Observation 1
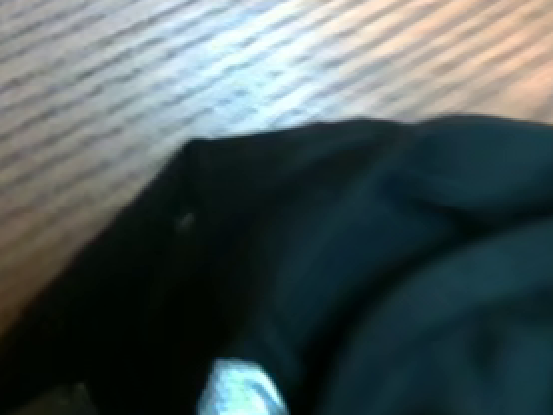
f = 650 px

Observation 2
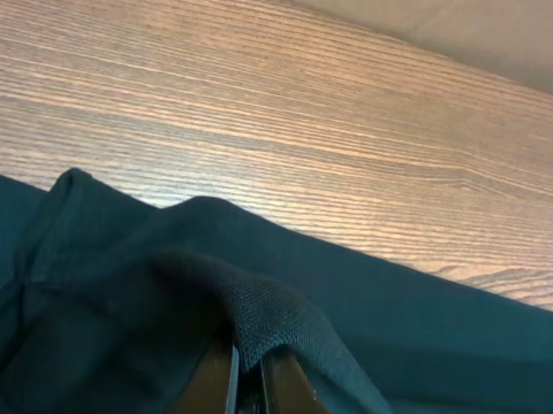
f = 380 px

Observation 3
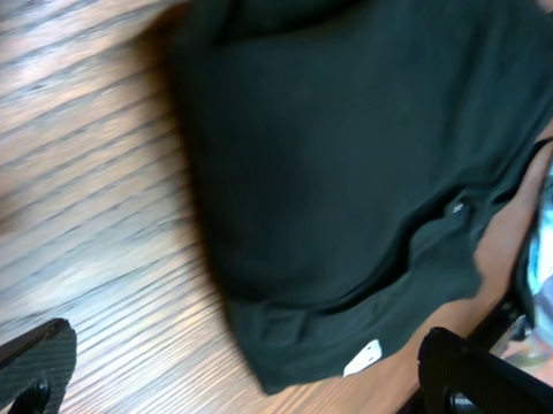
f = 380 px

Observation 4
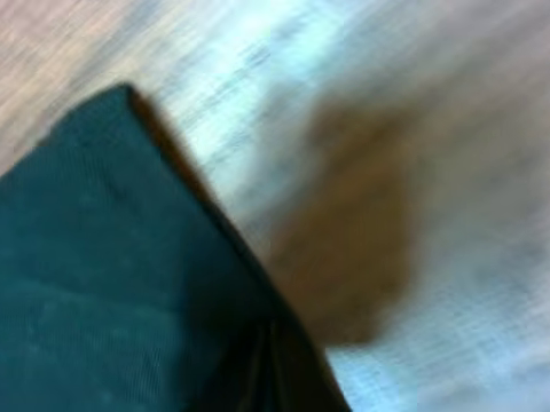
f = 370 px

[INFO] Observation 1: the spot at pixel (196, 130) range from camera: 0.138 m.
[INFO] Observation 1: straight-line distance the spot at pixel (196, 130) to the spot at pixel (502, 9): 0.078 m.
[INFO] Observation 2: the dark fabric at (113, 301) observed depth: 0.186 m.
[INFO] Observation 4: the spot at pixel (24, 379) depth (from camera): 0.116 m.
